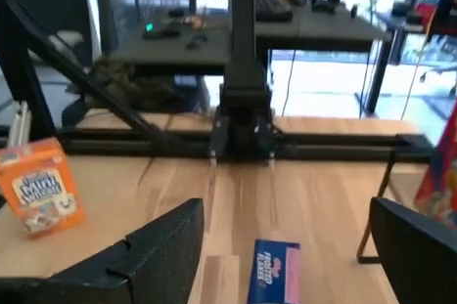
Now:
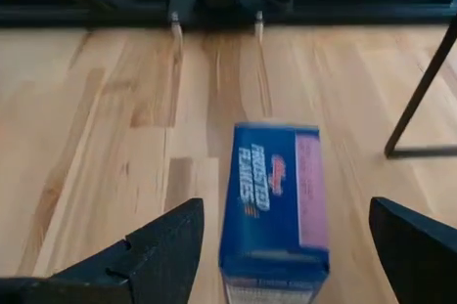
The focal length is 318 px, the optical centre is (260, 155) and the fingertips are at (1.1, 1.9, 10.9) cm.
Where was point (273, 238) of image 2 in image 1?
[272, 297]
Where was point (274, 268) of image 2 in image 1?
out of view
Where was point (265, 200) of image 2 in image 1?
[269, 280]
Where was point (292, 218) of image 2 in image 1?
[282, 288]
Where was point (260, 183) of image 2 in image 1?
[267, 272]
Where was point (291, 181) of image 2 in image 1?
[283, 271]
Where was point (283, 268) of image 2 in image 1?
out of view
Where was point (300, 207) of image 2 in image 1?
[287, 284]
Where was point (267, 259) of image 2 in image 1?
out of view
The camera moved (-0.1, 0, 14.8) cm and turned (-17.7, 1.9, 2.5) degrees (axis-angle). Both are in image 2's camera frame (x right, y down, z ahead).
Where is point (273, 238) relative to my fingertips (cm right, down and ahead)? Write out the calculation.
In image 1: (272, 297)
Lens distortion: small
With the camera's turn undone = (272, 297) rotated by (17.7, -1.9, -2.5) degrees = (264, 190)
Parallax in y = 190 - 238 = -48 px
Pixels from centre = 190 - 155 = 35 px
Depth = (focal length * move down - pixels from centre * move ahead) / parallax = (318 * 0 - 35 * 14.8) / (-48) = (0 - 518) / (-48) = -518 / (-48) = 10.8 cm
Right of the camera = (x - centre x) * depth / focal length = (273 - 260) * 10.8 / 318 = 0.4 cm
Down from the camera = (y - centre y) * depth / focal length = (238 - 155) * 10.8 / 318 = 2.8 cm
Offset = (right, down, depth) - fingertips = (0.4, 2.8, 10.8) - (1.1, 1.9, 10.9) = (-0.7, 0.9, -0.1) cm
Between the fingers? yes
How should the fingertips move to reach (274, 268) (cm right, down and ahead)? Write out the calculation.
In image 1: out of view, so can't triangulate
Depth by eye ~ 11.4 cm
Right of the camera = (x - centre x) * depth / focal length = (274 - 260) * 11.4 / 318 = 0.5 cm
Down from the camera = (y - centre y) * depth / focal length = (268 - 155) * 11.4 / 318 = 4.1 cm
Offset = (right, down, depth) - fingertips = (0.5, 4.1, 11.4) - (1.1, 1.9, 10.9) = (-0.6, 2.2, 0.5) cm
Between the fingers? no
